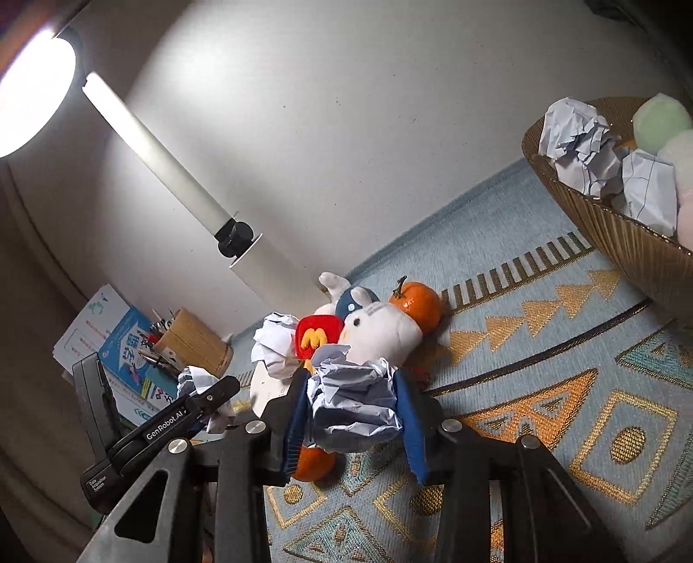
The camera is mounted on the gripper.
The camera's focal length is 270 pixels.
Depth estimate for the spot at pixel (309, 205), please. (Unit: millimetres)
260 millimeters.

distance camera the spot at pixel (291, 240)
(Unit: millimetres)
290 millimeters.

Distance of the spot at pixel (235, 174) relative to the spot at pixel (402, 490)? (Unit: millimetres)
311 millimeters.

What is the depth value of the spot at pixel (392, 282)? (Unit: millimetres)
259 millimeters.

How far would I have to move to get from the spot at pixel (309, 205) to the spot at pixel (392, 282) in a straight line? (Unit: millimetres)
115 millimeters.

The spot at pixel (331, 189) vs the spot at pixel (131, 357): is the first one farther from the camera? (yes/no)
No.

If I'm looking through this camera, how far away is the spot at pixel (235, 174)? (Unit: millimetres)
244 millimeters.

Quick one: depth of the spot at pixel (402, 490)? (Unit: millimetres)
120 millimeters.

